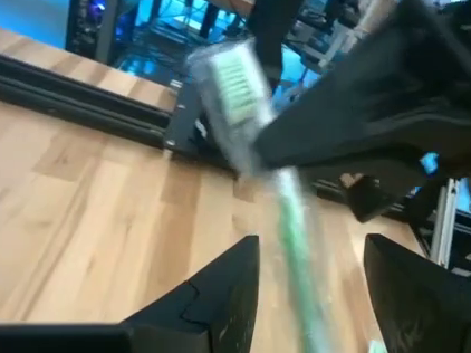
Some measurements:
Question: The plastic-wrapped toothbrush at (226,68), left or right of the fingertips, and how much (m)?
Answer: 0.031 m left.

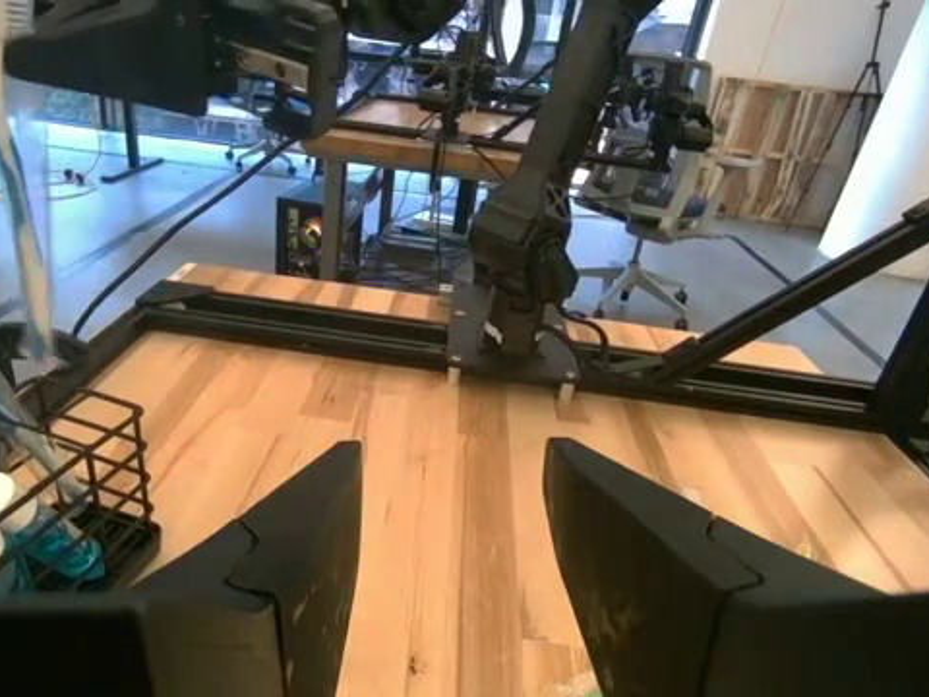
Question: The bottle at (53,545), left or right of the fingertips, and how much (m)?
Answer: 0.180 m left.

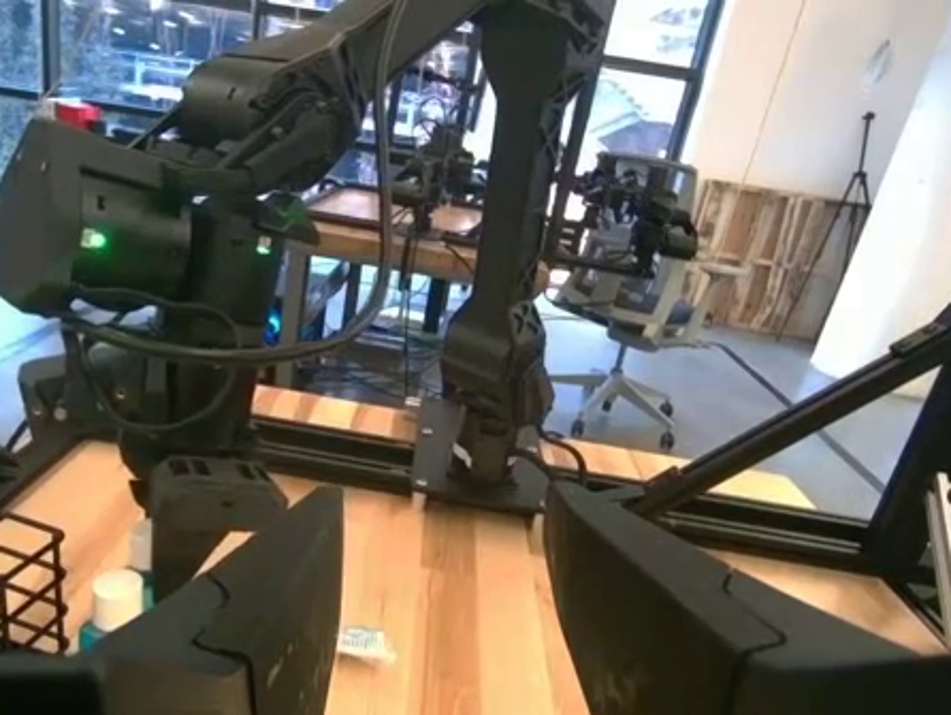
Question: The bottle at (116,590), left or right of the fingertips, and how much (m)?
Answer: 0.137 m left.

